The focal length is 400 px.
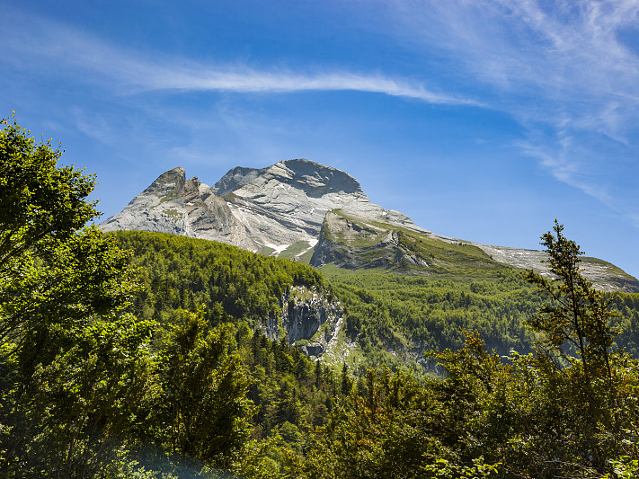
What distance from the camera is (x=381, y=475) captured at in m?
21.6

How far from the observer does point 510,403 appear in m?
15.0

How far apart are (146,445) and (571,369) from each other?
17.2m

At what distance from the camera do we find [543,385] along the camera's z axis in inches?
644

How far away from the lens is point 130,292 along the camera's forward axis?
19.6m

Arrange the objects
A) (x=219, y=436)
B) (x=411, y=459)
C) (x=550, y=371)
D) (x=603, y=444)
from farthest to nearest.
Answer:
(x=411, y=459), (x=219, y=436), (x=550, y=371), (x=603, y=444)

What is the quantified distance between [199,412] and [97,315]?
735cm

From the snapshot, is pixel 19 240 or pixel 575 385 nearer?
pixel 575 385

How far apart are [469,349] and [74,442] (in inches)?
733

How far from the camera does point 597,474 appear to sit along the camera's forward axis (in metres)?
11.0

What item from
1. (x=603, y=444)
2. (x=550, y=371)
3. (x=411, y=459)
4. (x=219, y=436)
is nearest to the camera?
(x=603, y=444)

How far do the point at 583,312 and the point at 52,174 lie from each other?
68.5 ft

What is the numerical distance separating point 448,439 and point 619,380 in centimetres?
938

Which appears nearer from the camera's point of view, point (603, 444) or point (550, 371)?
point (603, 444)

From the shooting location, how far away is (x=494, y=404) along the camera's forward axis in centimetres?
1532

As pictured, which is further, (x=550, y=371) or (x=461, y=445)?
(x=461, y=445)

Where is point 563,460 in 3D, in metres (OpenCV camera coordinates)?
(7.64, 6.93, 12.89)

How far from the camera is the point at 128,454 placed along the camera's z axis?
18.1 meters

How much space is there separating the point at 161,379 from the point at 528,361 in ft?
49.4

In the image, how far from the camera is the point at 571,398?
1384cm

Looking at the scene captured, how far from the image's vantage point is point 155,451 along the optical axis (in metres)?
17.1

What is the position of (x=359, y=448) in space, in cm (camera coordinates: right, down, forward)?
(251, 1315, 2537)

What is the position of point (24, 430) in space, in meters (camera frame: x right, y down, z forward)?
(-11.32, 7.31, 15.03)
